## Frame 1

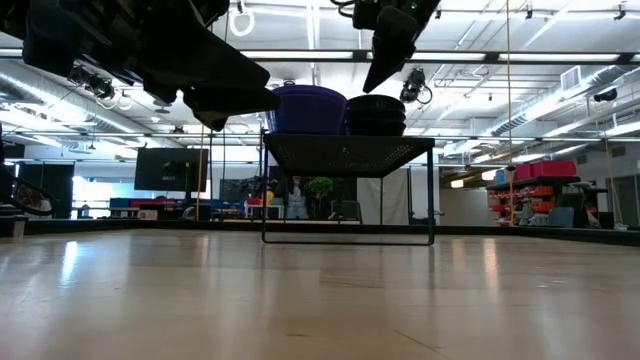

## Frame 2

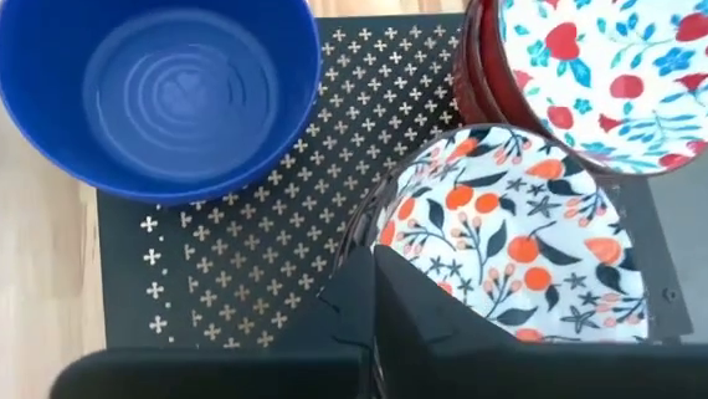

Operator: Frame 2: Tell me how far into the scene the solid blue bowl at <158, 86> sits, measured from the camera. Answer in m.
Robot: 0.20
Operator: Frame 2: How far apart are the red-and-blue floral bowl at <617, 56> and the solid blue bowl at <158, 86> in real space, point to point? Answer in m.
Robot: 0.24
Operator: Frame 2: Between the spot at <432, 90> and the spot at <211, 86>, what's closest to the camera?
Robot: spot at <211, 86>
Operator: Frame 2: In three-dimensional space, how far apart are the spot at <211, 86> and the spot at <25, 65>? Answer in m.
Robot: 0.08
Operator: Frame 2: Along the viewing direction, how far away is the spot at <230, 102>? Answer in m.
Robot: 0.21
